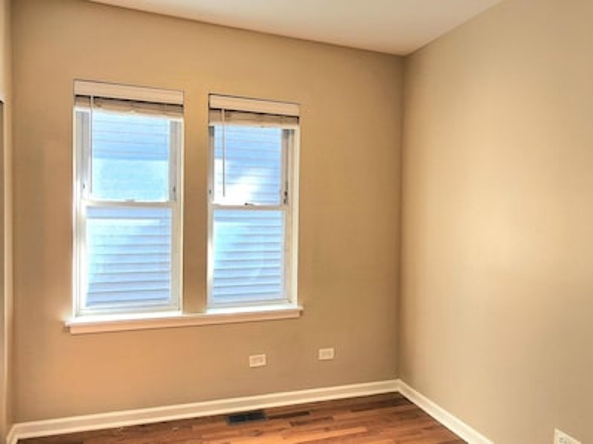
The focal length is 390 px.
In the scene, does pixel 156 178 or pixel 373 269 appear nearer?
pixel 156 178

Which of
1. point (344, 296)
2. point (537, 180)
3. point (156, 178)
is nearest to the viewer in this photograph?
point (537, 180)

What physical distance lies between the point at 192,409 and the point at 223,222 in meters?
1.32

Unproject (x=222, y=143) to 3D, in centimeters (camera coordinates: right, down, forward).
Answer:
(-53, -55, 272)

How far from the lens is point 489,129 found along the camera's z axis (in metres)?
2.48

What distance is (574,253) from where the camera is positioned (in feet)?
6.64

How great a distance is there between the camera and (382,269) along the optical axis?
10.5 feet

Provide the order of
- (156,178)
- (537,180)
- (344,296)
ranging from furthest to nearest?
(344,296), (156,178), (537,180)

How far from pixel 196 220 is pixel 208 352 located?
93 cm

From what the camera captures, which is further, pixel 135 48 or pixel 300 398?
pixel 300 398

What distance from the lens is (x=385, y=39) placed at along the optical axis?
114 inches

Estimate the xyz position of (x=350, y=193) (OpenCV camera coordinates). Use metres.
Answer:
(0.40, -0.22, 3.08)

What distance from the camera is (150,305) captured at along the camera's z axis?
2613 mm

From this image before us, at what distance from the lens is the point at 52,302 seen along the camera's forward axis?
7.59 ft

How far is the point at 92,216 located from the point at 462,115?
2498 mm

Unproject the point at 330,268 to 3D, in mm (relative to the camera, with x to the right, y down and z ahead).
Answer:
(246, 353, 3044)

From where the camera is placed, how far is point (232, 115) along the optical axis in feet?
8.85

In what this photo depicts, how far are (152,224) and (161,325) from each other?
68cm

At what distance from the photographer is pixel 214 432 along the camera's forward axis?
249 cm

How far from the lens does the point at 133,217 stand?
2.55 m

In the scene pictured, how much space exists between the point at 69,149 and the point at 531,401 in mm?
3027

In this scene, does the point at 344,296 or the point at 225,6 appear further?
the point at 344,296

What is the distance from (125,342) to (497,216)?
2.44 m
